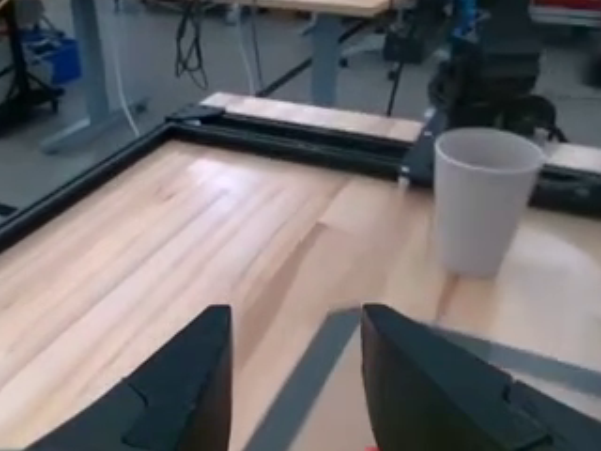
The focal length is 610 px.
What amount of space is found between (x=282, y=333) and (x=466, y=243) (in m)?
0.175

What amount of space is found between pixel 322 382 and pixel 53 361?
0.198 meters

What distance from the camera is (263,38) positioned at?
3.891 meters

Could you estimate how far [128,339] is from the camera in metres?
0.459

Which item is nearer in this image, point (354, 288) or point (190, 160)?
point (354, 288)

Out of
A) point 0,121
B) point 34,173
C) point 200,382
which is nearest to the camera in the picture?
point 200,382

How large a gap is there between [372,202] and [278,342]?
243 mm

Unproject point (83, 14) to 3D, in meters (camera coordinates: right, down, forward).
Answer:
(-1.049, -1.020, 2.854)

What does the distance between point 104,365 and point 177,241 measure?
17.2 centimetres

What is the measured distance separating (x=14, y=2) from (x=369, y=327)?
3291 mm

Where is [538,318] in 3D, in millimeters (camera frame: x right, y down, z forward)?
(187, 74, 499)

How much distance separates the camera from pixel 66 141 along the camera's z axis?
2.854 metres

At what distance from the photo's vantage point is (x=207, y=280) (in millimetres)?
528

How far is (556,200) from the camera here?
25.38 inches

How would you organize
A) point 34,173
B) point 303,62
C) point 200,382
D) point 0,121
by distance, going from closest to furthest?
1. point 200,382
2. point 34,173
3. point 0,121
4. point 303,62

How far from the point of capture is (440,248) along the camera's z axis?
54.8 cm

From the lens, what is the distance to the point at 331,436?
0.388m

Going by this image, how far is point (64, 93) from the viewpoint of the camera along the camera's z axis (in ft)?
11.314

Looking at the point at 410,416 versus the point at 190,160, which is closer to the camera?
the point at 410,416

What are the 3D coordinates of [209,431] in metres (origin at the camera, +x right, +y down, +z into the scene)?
(-0.012, 0.027, 0.078)

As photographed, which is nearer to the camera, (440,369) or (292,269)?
(440,369)

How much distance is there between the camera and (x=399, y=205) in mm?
649

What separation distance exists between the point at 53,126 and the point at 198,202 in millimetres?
2745
